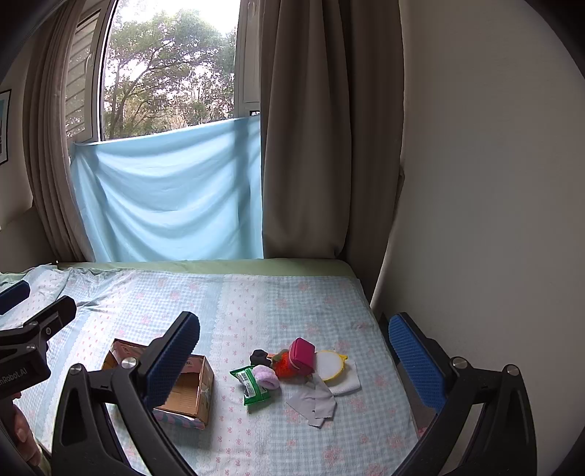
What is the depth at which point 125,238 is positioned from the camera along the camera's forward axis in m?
1.122

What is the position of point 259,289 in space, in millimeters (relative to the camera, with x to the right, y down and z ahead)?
(-118, 152, 829)

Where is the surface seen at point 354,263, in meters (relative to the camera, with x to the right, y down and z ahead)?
(0.293, 0.065, 1.013)

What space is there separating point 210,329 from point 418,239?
0.771 meters

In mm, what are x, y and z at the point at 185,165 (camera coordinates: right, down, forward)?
(-522, -413, 968)

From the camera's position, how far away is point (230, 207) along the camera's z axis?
1108mm

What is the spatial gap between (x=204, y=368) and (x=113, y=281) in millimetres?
737

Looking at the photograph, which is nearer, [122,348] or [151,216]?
[122,348]

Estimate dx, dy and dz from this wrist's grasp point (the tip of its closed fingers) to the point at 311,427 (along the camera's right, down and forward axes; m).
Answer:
(0.047, 0.388, 0.278)

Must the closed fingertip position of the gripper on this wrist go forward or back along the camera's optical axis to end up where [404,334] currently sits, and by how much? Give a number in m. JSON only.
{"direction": "back", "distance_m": 0.034}

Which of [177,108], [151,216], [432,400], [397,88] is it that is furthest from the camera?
[151,216]

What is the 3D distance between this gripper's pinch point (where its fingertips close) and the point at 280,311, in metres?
0.641

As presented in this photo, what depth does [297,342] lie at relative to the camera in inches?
22.36

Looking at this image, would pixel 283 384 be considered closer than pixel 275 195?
Yes

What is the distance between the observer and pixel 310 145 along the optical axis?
0.747 metres

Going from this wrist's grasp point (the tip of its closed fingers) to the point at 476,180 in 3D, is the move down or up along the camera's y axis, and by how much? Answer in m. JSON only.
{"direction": "up", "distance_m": 0.207}

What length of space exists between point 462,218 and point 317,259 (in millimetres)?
655

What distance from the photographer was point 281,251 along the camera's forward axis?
1.027m

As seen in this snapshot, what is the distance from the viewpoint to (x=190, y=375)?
514 mm

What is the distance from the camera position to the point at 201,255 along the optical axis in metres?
1.229

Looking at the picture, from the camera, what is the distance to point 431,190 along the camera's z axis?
601mm

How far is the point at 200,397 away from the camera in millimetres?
393

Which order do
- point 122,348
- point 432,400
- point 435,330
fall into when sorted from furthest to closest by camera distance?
point 435,330 > point 122,348 > point 432,400

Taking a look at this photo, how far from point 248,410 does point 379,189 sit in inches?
34.46

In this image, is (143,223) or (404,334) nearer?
(404,334)

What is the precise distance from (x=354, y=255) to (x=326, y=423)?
72.8 centimetres

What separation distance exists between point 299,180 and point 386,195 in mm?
354
